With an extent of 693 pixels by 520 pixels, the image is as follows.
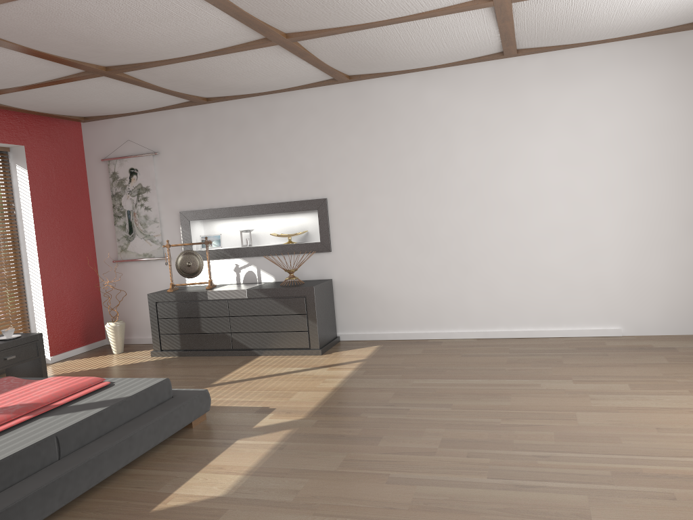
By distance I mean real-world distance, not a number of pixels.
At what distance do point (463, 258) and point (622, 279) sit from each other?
4.30 feet

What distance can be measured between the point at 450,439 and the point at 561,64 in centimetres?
338

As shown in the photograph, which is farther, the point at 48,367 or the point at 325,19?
the point at 48,367

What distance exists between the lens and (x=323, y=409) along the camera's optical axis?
376cm

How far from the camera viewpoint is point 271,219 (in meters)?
6.15

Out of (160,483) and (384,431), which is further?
(384,431)

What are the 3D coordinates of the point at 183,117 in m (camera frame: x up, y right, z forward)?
(1.44, -1.64, 6.05)

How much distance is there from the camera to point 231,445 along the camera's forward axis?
328 cm

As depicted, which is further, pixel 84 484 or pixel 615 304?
pixel 615 304

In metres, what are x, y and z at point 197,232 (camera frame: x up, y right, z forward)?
(0.29, -1.55, 6.28)

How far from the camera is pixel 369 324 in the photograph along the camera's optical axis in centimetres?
568

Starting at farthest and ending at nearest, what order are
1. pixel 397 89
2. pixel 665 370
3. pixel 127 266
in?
pixel 127 266
pixel 397 89
pixel 665 370

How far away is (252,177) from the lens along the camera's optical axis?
589cm

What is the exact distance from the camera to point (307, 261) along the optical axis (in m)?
5.80

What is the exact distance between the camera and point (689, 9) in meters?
3.90

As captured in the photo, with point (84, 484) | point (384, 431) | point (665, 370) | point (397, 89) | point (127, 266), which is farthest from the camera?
point (127, 266)

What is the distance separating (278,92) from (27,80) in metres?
2.05

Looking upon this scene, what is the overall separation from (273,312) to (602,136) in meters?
3.15

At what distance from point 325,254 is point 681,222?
305cm

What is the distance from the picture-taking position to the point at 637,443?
2.88 m

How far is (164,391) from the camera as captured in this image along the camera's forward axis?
11.7 feet

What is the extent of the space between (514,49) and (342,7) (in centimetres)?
193

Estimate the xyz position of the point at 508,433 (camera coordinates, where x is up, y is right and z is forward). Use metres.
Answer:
(-0.90, 0.84, 3.13)
